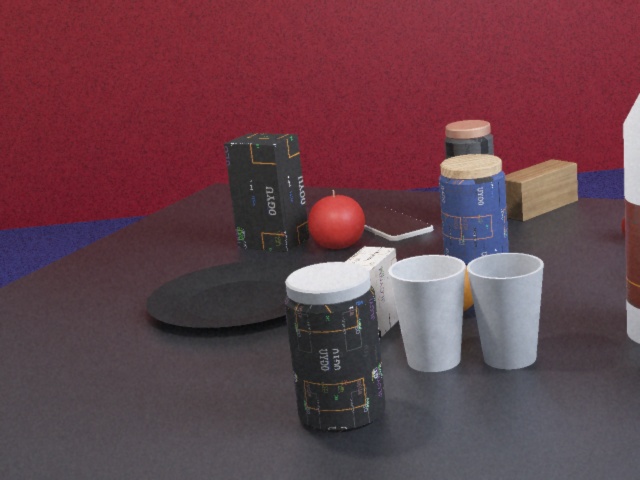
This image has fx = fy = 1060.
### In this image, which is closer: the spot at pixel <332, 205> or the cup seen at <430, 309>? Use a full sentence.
Looking at the spot at pixel <332, 205> and the cup seen at <430, 309>, what sits nearer the lens is the cup seen at <430, 309>.

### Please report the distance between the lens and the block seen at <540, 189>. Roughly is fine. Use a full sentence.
The z-distance from the camera to the block seen at <540, 189> is 1.6 m.

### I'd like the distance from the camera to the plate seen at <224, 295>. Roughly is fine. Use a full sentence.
The estimated depth of the plate seen at <224, 295> from the camera is 1.4 m.

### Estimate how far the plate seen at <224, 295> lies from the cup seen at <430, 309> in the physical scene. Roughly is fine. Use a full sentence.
The cup seen at <430, 309> and the plate seen at <224, 295> are 0.4 m apart.

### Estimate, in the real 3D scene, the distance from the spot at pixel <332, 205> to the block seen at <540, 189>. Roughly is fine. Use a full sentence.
Measured in 3D, the distance from the spot at pixel <332, 205> to the block seen at <540, 189> is 0.3 m.

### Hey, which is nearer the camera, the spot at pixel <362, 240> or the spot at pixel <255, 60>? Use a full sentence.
Of the spot at pixel <362, 240> and the spot at pixel <255, 60>, nearest the camera position is the spot at pixel <362, 240>.

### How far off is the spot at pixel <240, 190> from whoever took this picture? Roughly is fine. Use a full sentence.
From the viewpoint of this photo, the spot at pixel <240, 190> is 1.6 m away.

